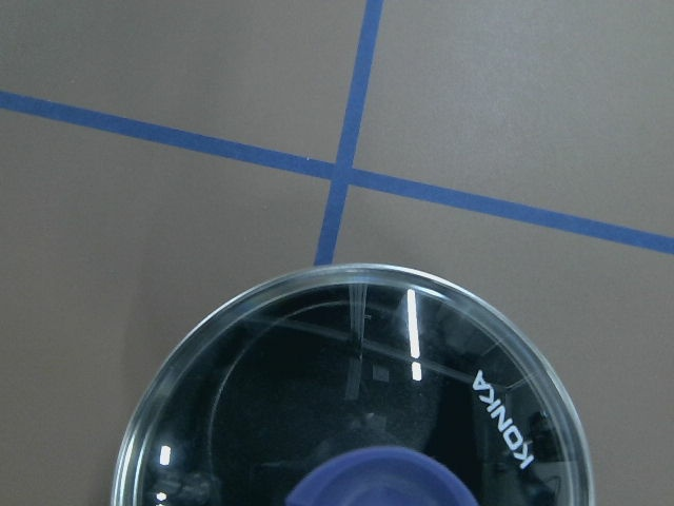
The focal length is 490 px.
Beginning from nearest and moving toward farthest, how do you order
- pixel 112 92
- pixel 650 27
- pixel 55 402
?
pixel 55 402 < pixel 112 92 < pixel 650 27

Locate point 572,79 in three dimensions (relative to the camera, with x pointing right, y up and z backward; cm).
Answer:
(14.4, 10.8, -29.9)

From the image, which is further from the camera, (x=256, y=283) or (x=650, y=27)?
(x=650, y=27)

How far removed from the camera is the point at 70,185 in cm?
27.7

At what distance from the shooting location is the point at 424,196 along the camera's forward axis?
0.941 feet

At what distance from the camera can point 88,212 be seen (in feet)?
0.905

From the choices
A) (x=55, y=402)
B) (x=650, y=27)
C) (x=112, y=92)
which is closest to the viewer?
(x=55, y=402)

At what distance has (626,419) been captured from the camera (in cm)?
27.9

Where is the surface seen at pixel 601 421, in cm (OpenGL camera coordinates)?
(15.1, -9.5, -27.8)

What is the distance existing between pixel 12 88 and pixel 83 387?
0.579 feet

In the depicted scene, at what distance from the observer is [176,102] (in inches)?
11.23

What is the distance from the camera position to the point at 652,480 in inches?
10.86

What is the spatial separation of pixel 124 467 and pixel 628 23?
38.5 cm

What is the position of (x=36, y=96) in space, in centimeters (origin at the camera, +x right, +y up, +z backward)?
(-17.4, 9.2, -28.1)

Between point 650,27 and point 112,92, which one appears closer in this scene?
point 112,92

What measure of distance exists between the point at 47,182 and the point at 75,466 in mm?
157

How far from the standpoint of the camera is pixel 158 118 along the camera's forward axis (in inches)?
11.17

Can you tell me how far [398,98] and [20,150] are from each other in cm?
22.0

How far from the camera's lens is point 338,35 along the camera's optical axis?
0.295 meters

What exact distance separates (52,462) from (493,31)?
354 millimetres

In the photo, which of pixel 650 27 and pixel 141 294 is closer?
pixel 141 294

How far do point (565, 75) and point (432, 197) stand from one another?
0.114 meters

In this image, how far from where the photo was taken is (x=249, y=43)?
29.1 centimetres
